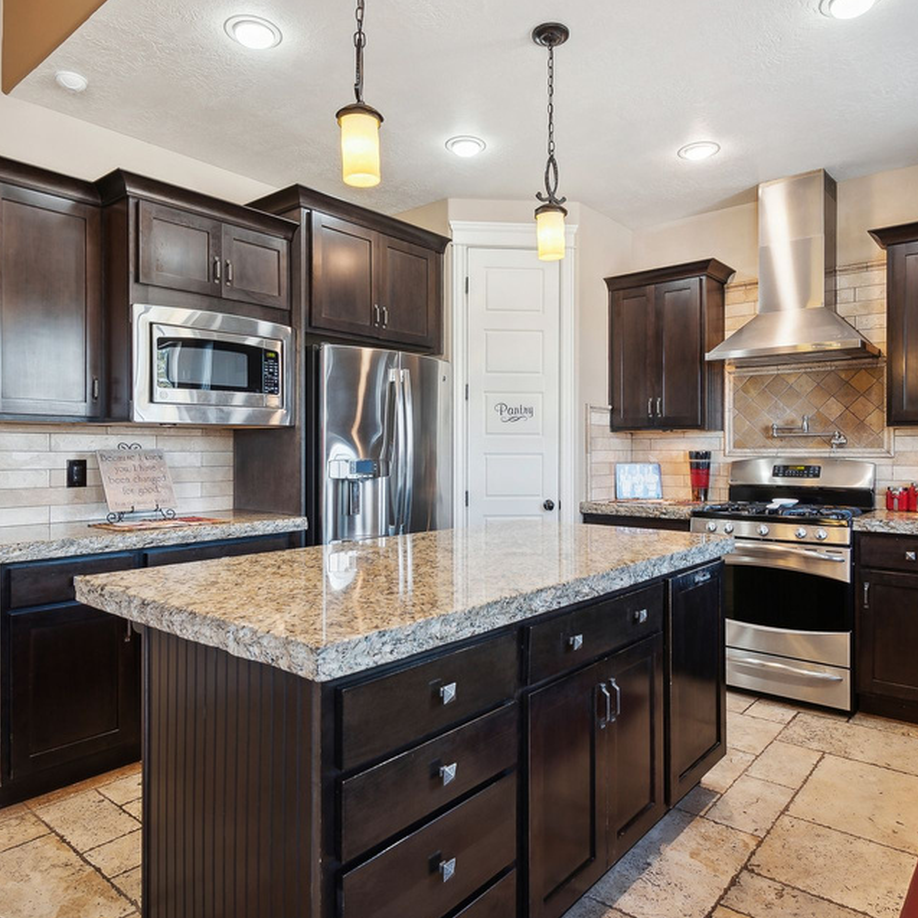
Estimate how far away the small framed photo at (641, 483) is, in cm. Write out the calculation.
Endpoints: (614, 481), (661, 481)
Actual size ≈ 30.3 cm
Apparent size = 661 - 614 = 47 px
Focal length ≈ 720 px
Depth = focal length · actual size / apparent size = 720 · 30.3 / 47 = 464.2 cm
